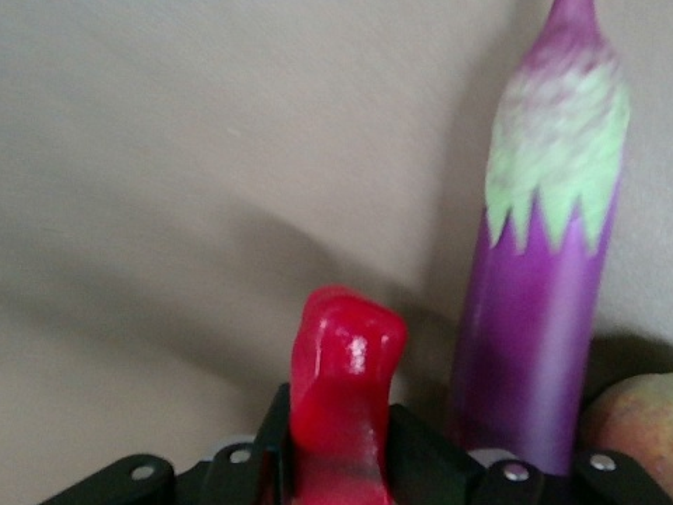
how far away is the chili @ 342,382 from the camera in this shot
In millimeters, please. Looks like 127 mm.
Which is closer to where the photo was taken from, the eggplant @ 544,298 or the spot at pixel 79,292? Should be the eggplant @ 544,298.
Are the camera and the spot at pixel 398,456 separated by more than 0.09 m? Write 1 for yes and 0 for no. 1
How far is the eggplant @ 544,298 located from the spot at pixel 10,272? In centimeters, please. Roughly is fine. It comes to 16 cm.
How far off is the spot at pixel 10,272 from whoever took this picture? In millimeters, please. 177 mm or so.
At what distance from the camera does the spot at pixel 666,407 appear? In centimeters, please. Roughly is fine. It's 15 cm away.
